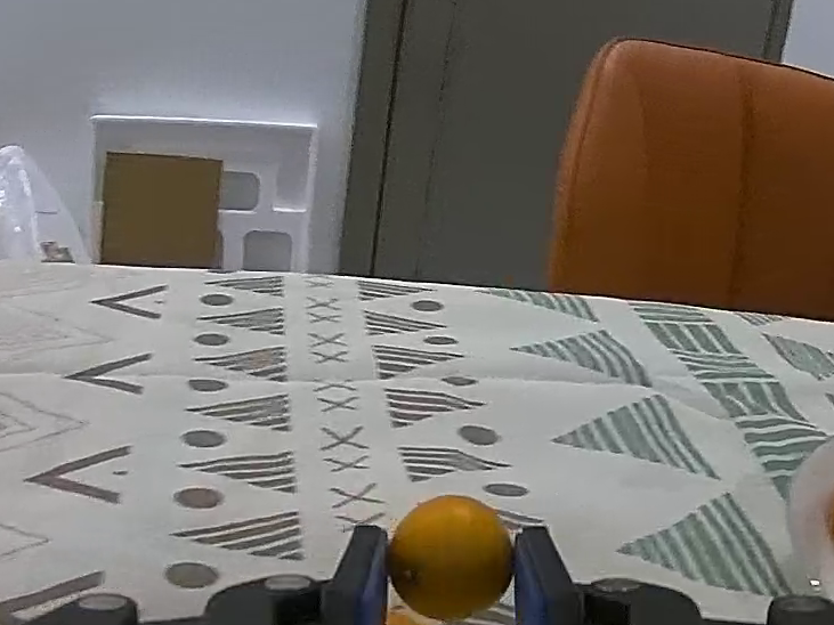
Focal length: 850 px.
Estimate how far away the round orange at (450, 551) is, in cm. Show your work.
True size ≈ 2.2 cm
Edge pixels: (450, 495), (450, 622)
Size in pixels = 622 − 495 = 127 px
Depth = focal length × true size / size in pixels = 850 × 2.2 / 127 = 14.7 cm
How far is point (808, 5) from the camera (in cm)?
157.1
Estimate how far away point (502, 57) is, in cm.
163.1
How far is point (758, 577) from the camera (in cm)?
32.3
